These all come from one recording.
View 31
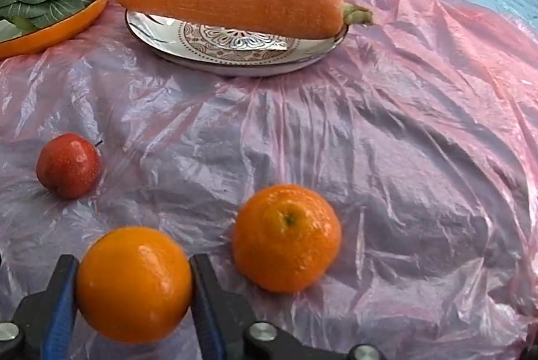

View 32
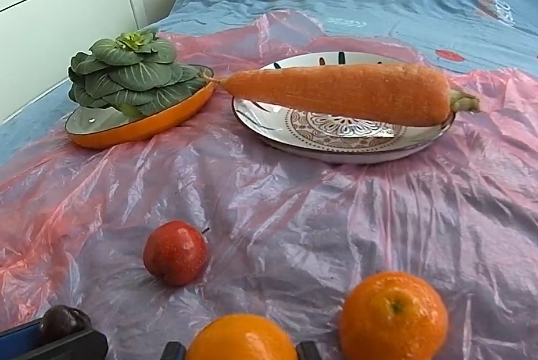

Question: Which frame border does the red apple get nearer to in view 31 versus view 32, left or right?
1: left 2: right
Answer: 1: left

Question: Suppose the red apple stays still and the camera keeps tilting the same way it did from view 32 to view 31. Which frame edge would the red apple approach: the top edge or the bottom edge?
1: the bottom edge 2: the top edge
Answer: 2: the top edge

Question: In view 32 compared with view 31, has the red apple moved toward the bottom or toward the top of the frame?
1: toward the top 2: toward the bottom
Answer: 2: toward the bottom

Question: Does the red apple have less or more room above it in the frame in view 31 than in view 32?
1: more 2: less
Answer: 2: less

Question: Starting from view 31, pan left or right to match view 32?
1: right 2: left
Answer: 2: left

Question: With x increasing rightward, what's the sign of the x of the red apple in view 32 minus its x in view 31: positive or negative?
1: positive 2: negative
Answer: 1: positive

